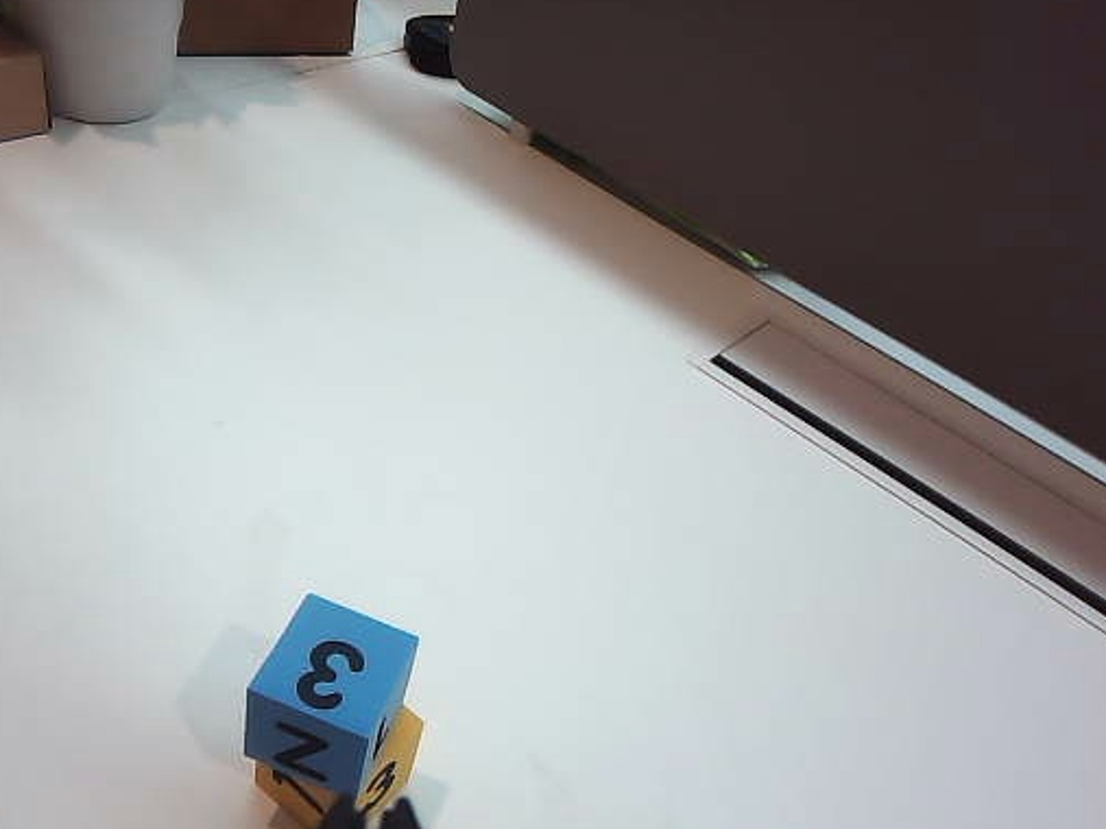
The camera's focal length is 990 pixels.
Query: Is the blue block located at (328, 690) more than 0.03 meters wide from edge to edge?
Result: Yep.
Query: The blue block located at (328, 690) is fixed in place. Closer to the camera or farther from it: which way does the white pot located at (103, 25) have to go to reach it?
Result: Closer.
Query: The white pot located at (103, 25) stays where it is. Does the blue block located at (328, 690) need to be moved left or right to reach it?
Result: Left.
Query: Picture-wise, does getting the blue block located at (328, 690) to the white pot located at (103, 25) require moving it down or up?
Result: Up.
